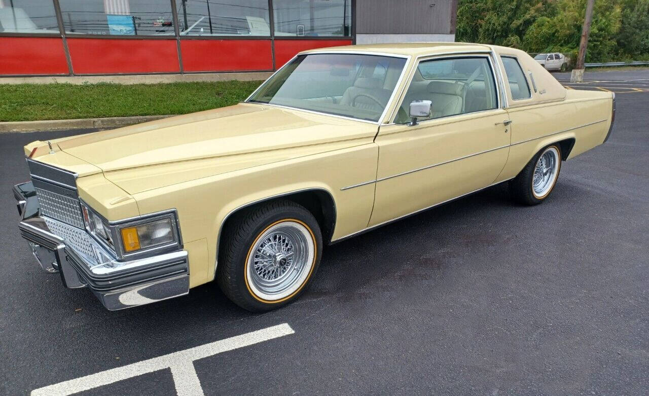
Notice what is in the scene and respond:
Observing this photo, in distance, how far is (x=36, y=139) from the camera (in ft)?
26.2

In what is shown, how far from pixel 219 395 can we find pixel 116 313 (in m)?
1.11

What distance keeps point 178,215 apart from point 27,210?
137cm

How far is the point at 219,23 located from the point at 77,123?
19.1ft

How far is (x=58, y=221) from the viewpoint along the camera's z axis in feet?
9.07

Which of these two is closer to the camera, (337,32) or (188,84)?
(188,84)

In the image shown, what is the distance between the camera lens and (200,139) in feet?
9.33

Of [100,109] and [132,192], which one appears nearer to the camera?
[132,192]

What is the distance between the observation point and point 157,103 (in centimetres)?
1034

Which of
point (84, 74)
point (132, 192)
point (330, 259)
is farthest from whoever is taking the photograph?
point (84, 74)

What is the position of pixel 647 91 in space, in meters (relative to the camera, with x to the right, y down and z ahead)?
(11.62, -3.85, 16.20)

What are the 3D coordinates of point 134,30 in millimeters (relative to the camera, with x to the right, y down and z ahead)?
(-5189, -4574, 12266)

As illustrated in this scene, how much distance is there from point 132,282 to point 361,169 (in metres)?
1.59

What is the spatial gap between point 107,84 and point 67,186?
1064 cm

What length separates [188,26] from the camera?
12.8 m

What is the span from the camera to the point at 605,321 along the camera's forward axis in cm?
294

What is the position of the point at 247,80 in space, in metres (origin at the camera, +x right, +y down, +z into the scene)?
(-2.33, -3.54, 13.55)

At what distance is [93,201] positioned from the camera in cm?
228

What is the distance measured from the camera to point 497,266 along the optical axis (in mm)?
3660

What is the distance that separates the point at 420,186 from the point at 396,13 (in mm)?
13308

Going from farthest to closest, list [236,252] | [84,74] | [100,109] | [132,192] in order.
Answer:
[84,74]
[100,109]
[236,252]
[132,192]

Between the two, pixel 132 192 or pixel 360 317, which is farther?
pixel 360 317

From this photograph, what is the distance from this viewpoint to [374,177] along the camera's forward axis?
10.5 ft
